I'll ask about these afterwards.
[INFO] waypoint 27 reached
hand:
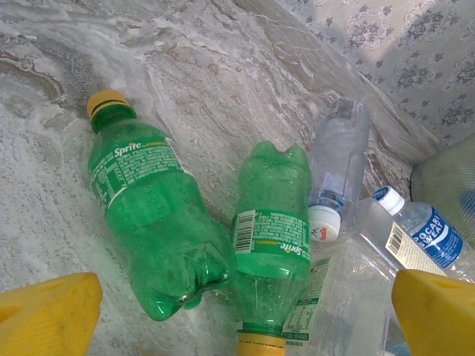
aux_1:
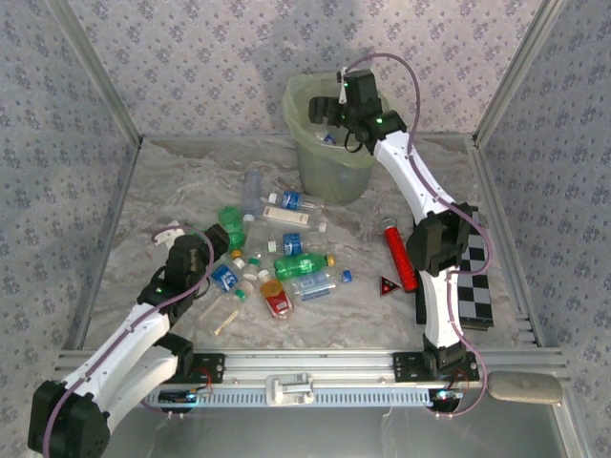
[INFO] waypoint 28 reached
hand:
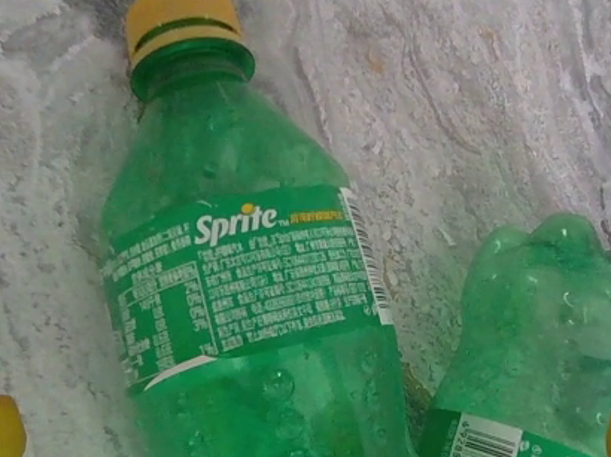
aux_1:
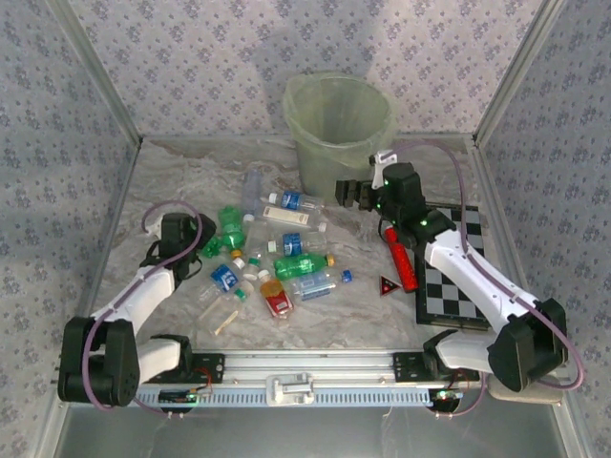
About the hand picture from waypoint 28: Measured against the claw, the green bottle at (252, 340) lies left.
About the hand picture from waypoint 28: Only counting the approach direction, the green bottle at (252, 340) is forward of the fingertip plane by 1.6 centimeters.
